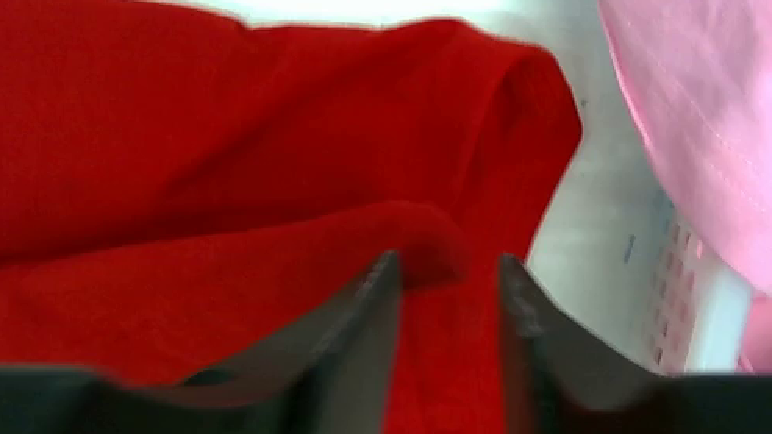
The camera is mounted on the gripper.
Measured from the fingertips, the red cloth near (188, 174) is 0.114 m away.
